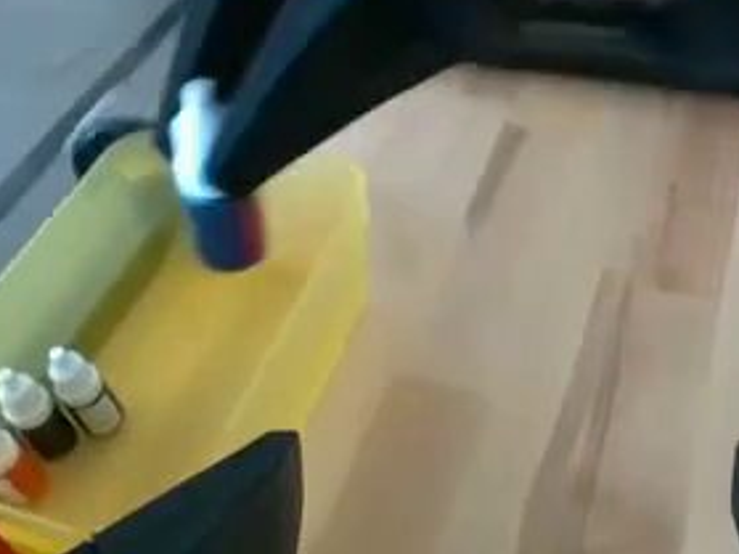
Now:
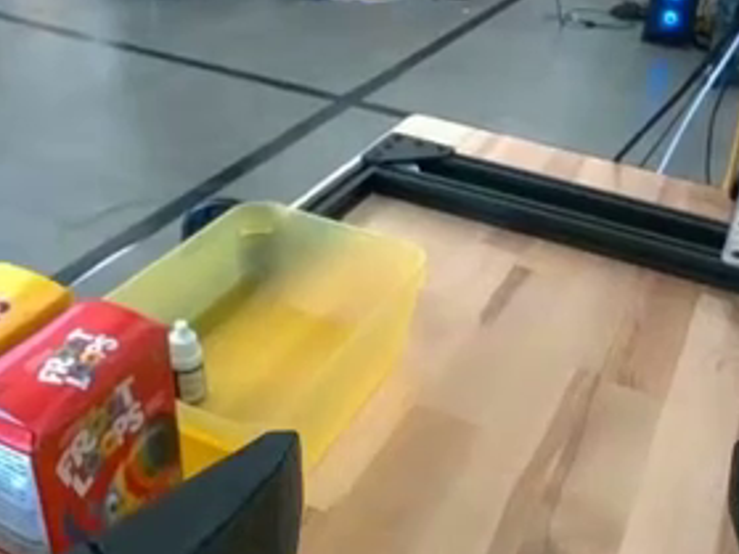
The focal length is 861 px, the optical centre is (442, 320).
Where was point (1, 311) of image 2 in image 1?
out of view
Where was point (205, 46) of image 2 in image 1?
out of view
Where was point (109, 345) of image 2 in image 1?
out of view
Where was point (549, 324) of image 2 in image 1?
[557, 211]
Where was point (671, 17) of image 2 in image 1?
out of view
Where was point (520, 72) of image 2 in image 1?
out of view
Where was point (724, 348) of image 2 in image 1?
out of view
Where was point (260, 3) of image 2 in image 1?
out of view
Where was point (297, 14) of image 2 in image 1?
out of view
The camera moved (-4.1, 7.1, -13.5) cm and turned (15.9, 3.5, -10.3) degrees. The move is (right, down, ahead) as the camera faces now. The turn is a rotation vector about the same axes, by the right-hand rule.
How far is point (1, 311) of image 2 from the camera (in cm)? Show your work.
Match in image 1: out of view, so can't triangulate
Estimated depth ≈ 31.1 cm
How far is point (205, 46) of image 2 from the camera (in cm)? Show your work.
Match in image 1: out of view, so can't triangulate
Estimated depth ≈ 349.9 cm
